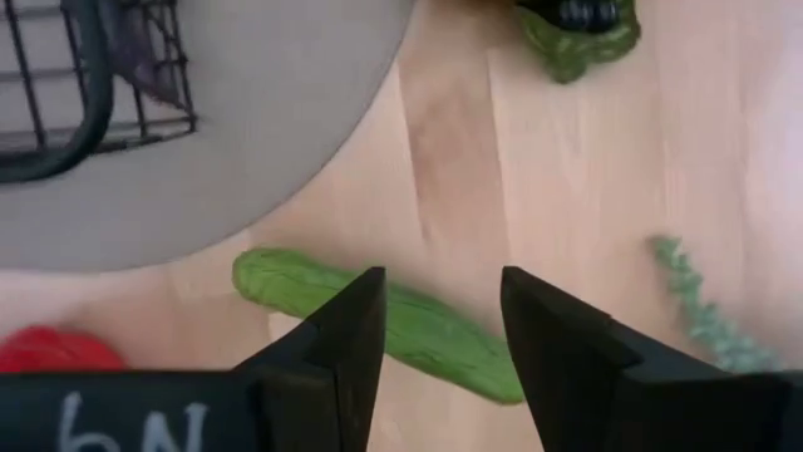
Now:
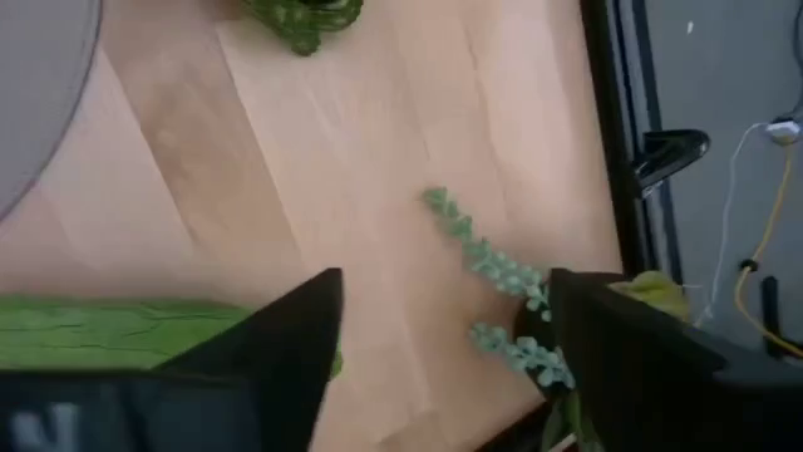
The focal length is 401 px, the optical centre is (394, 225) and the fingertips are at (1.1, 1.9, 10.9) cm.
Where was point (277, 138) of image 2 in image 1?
[518, 159]
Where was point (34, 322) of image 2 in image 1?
[309, 278]
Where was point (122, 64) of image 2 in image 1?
[407, 76]
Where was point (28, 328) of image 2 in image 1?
[305, 282]
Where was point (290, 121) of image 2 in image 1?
[534, 145]
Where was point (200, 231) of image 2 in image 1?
[431, 229]
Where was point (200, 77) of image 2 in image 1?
[464, 94]
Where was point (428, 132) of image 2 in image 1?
[671, 174]
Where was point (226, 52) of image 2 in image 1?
[491, 74]
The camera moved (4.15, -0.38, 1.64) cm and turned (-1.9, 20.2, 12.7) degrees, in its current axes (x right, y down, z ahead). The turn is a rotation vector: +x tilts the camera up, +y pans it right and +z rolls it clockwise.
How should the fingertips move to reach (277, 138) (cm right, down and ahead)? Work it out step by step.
Match in image 1: (518, 159)
Lens distortion: small
With the camera's turn undone = (518, 159) rotated by (1.9, -20.2, -12.7) degrees = (356, 138)
Shift in x = 356 - 277 = 79 px
Pixels from centre = 356 - 394 = -38 px
Depth = (focal length * move right - pixels from centre * move ahead) / shift = (401 * 4.15 - (-38) * 1.64) / 79 = (1664.15 - (-62.32)) / 79 = 1726.47 / 79 = 21.9 cm
Right of the camera = (x - centre x) * depth / focal length = (277 - 394) * 21.9 / 401 = -6.4 cm
Down from the camera = (y - centre y) * depth / focal length = (138 - 225) * 21.9 / 401 = -4.8 cm
From the fingertips = (right, down, depth) - fingertips = (-6.4, -4.8, 21.9) - (1.1, 1.9, 10.9) = (-7.5, -6.7, 11.0) cm
Between the fingers? no
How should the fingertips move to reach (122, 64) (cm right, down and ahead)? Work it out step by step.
Match in image 1: (407, 76)
Lens distortion: small
With the camera's turn undone = (407, 76) rotated by (1.9, -20.2, -12.7) degrees = (223, 67)
Shift in x = 223 - 122 = 101 px
Pixels from centre = 223 - 394 = -171 px
Depth = (focal length * move right - pixels from centre * move ahead) / shift = (401 * 4.15 - (-171) * 1.64) / 101 = (1664.15 - (-280.44)) / 101 = 1944.59 / 101 = 19.3 cm
Right of the camera ~ -13.3 cm
Down from the camera ~ -7.8 cm
From the fingertips = (right, down, depth) - fingertips = (-13.3, -7.8, 19.3) - (1.1, 1.9, 10.9) = (-14.4, -9.7, 8.4) cm
Between the fingers? no
